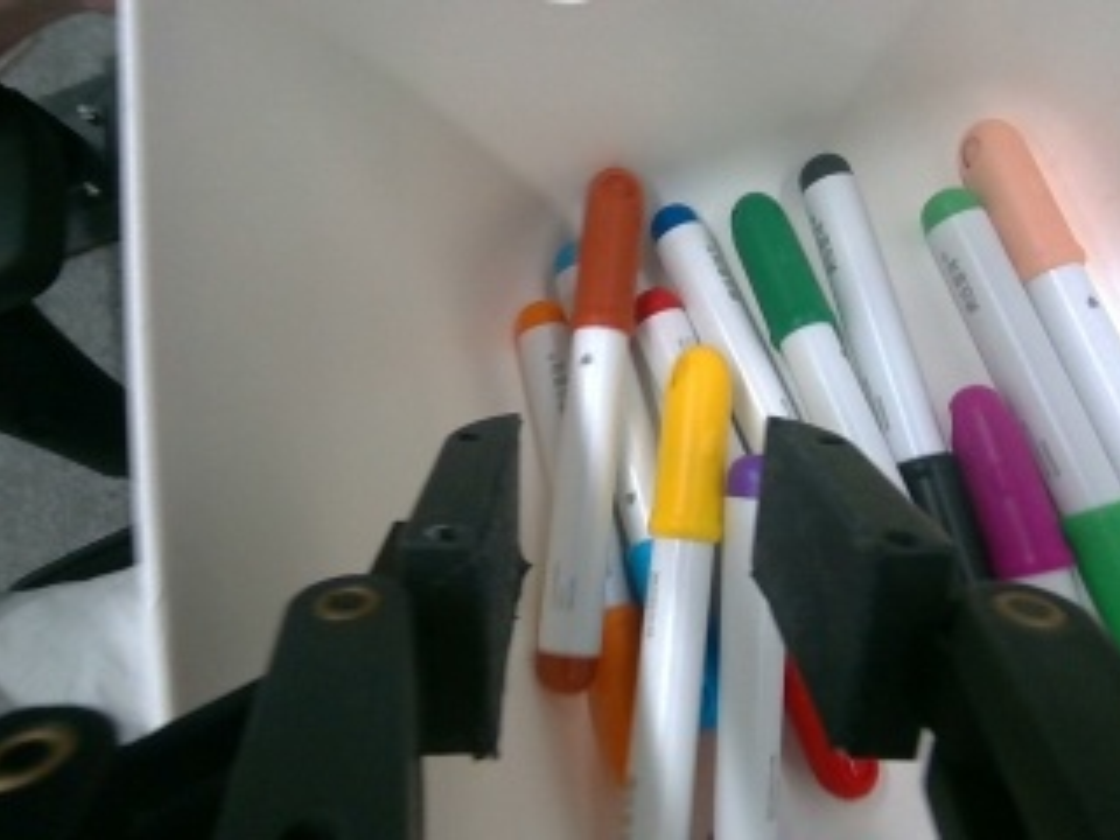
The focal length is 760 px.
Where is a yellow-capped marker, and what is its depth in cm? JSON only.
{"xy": [684, 474], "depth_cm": 17.2}
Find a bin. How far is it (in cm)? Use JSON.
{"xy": [313, 264], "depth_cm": 12.2}
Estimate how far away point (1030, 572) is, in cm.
17.0
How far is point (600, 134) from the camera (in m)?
0.194
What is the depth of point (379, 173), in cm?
15.0
